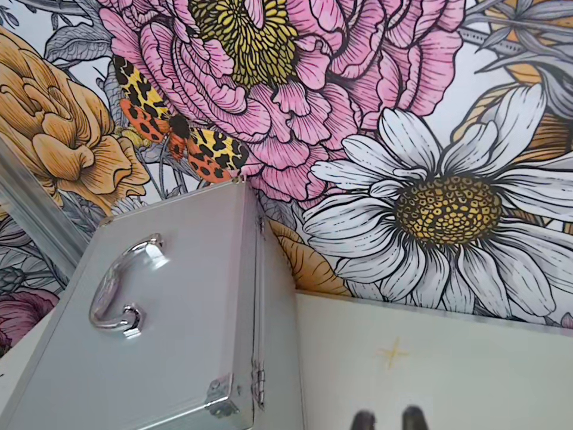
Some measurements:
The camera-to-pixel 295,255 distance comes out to 51.0cm.
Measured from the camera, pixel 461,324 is 39.9cm away.
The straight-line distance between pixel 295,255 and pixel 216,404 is 26.4cm.
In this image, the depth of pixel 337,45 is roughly 30.4cm.
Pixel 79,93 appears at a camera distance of 50.7cm.
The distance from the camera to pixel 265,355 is 33.6cm.
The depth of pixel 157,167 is 52.6cm.
